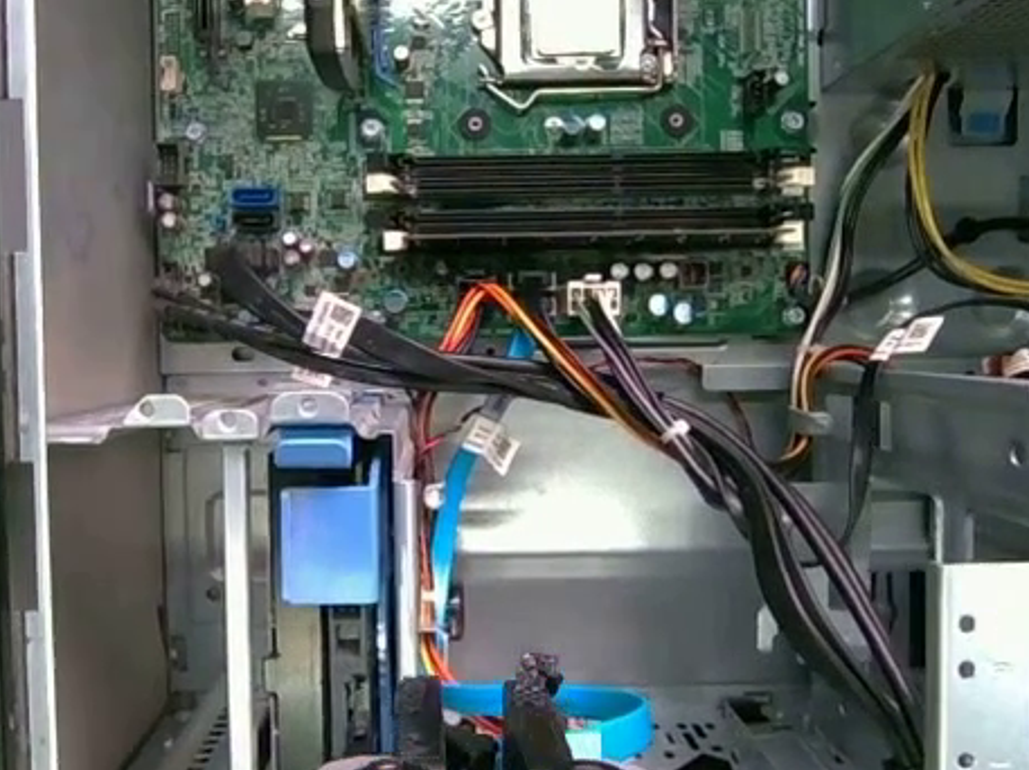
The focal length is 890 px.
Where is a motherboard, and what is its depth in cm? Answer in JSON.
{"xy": [469, 46], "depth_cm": 33.4}
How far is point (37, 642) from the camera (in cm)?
19.0
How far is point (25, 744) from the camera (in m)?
0.19
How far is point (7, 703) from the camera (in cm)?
18.5
